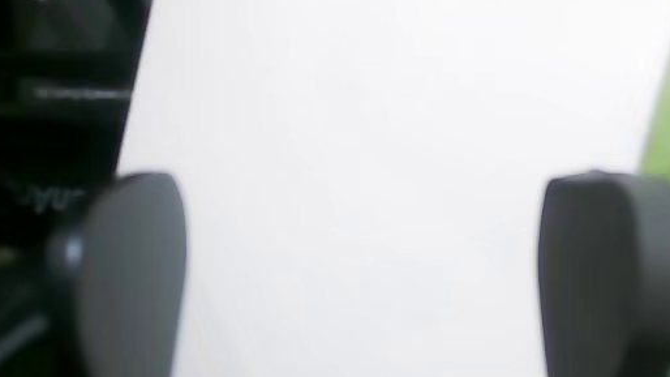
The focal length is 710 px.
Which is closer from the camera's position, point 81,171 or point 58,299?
point 58,299

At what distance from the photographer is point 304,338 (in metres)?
0.227

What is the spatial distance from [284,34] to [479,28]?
0.073 meters

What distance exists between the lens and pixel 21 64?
2.768 feet

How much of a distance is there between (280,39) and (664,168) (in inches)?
5.49

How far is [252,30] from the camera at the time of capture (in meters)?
0.270

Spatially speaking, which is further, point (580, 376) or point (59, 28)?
point (59, 28)

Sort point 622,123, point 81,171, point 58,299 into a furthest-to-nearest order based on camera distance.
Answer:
point 81,171 > point 622,123 > point 58,299

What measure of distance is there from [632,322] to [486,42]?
0.161 metres

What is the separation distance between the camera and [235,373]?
0.237 meters

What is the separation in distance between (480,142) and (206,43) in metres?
0.121

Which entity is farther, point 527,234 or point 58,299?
point 527,234

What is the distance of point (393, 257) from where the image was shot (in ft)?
0.715

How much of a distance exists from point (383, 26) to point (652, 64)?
0.087 metres

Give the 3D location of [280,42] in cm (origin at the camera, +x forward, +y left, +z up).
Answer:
(26.2, 1.9, 5.1)

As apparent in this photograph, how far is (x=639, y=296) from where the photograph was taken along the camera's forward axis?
0.231 ft

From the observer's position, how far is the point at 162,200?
10.4 cm

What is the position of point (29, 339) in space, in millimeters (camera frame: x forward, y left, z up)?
(76, 33, -16)

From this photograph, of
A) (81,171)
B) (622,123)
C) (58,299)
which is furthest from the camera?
(81,171)

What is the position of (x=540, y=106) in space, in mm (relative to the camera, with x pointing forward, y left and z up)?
(206, -60, 23)

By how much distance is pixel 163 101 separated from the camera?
284 mm

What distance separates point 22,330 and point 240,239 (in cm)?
17.4

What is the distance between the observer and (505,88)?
0.213 meters
